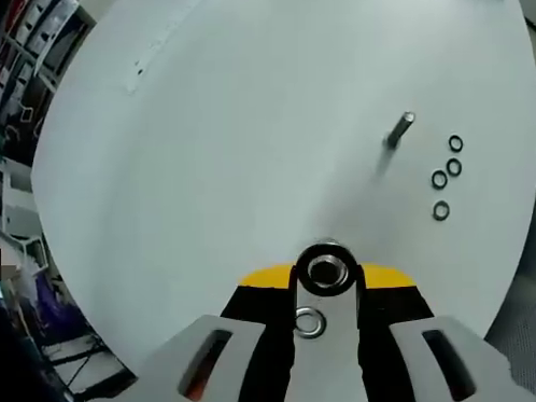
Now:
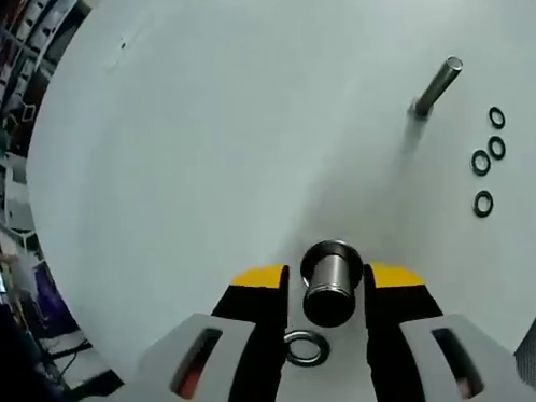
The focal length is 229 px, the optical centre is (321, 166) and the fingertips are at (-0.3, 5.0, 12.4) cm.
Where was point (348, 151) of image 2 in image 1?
[337, 173]
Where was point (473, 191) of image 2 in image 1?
[431, 201]
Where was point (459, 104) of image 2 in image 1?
[424, 132]
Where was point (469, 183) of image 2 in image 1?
[429, 195]
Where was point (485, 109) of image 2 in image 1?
[446, 137]
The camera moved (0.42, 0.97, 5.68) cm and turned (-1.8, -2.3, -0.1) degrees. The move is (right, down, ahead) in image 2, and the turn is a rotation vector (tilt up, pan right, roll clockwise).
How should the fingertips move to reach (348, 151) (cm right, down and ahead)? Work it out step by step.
Same point in image 1: (337, 173)
Lens distortion: small
Corrected for the turn = (337, 173) rotated by (1.8, 2.3, 0.1) degrees = (346, 166)
Disparity in y = 166 − 151 = 15 px
Pixels from centre = 166 − 166 = 0 px
Depth = (focal length × move down − pixels from centre × move ahead) / disparity = (229 × 0.97 − 0 × 5.68) / 15 = (222.13 − 0) / 15 = 222.13 / 15 = 14.8 cm
Right of the camera = (x − centre x) × depth / focal length = (348 − 321) × 14.8 / 229 = 1.7 cm
Down from the camera = (y − centre y) × depth / focal length = (151 − 166) × 14.8 / 229 = -1.0 cm
Offset = (right, down, depth) − fingertips = (1.7, -1.0, 14.8) − (-0.3, 5.0, 12.4) = (2.0, -6.0, 2.4) cm
Is that point where the fingertips would close? no
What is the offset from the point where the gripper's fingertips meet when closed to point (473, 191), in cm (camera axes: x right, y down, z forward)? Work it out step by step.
Same point in image 1: (431, 201)
Lens distortion: too large to triangulate
Depth by eye ≈ 13.6 cm
Right of the camera ≈ 10.8 cm
Down from the camera ≈ 1.8 cm
Offset = (right, down, depth) − fingertips = (10.8, 1.8, 13.6) − (-0.3, 5.0, 12.4) = (11.1, -3.2, 1.2) cm
Is that point where the fingertips would close? no
